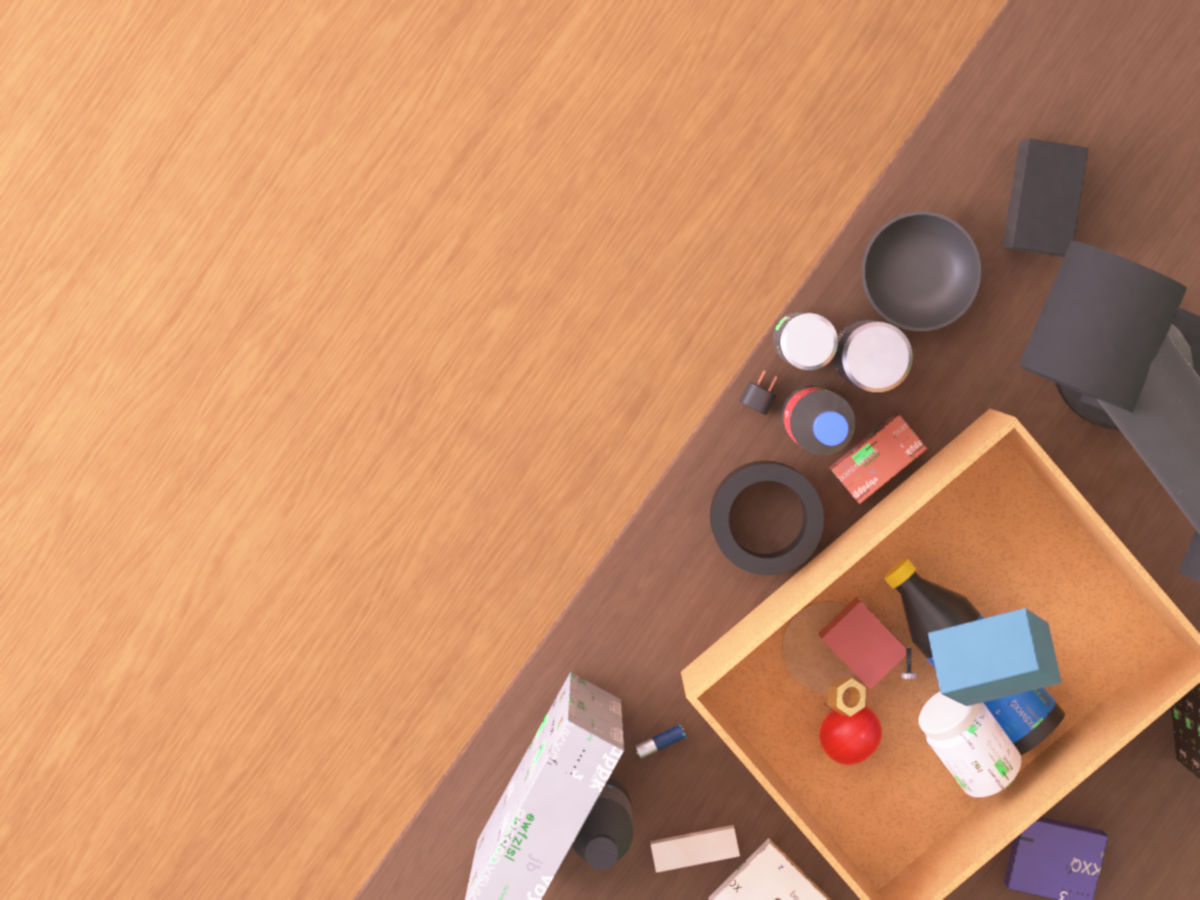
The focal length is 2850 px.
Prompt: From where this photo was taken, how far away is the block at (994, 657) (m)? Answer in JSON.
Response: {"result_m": 2.60}

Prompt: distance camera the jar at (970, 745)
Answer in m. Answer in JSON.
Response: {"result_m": 2.70}

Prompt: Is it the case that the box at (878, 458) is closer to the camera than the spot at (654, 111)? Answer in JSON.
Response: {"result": true}

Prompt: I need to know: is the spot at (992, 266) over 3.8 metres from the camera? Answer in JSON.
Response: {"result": false}

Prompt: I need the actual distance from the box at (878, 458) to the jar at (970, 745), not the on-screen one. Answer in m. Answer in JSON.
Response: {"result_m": 0.29}

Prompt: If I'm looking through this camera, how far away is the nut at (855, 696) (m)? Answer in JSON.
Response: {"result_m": 2.76}

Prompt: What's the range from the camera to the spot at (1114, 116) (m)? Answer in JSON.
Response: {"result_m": 2.78}

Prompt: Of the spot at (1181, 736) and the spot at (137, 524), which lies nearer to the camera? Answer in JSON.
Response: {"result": "spot at (1181, 736)"}

